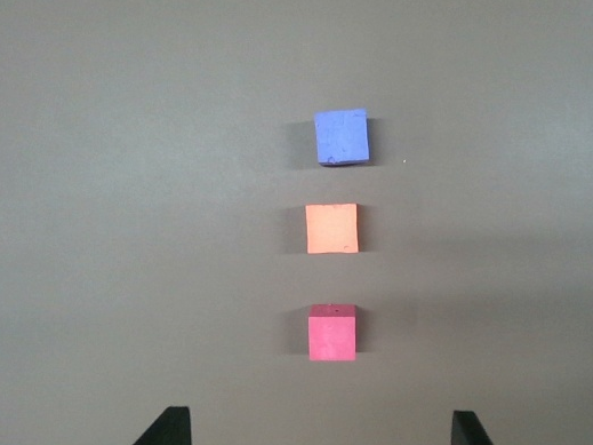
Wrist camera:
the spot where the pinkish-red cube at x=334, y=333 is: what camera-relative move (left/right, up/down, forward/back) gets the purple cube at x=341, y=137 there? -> 1.0 centimeters left, 24.0 centimeters down, 4.1 centimeters forward.
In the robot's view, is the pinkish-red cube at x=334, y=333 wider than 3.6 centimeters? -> Yes.
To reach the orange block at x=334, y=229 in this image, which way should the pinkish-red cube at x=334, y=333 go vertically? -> Up.
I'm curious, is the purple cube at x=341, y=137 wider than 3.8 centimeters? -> Yes.
